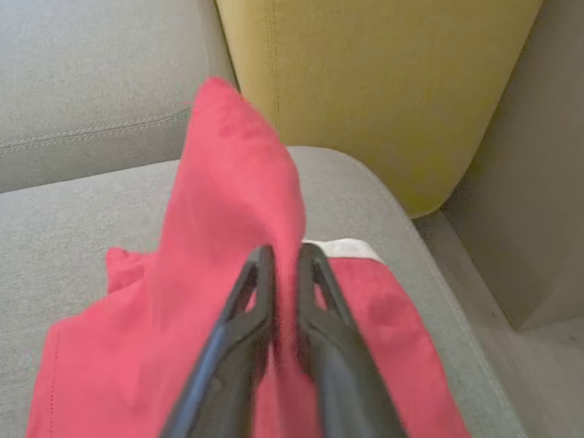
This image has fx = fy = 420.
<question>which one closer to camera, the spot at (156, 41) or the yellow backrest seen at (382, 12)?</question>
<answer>The yellow backrest seen at (382, 12)</answer>
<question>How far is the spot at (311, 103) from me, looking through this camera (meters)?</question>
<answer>Approx. 0.440 meters</answer>
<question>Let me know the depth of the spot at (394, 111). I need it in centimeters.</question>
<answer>Approx. 46.2 centimeters</answer>
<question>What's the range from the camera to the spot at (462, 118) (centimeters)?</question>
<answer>Approx. 49.5 centimeters</answer>
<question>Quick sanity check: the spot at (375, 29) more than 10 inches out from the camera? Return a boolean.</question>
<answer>True</answer>
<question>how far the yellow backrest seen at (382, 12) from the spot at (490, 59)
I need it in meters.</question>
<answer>Approx. 0.141 meters</answer>
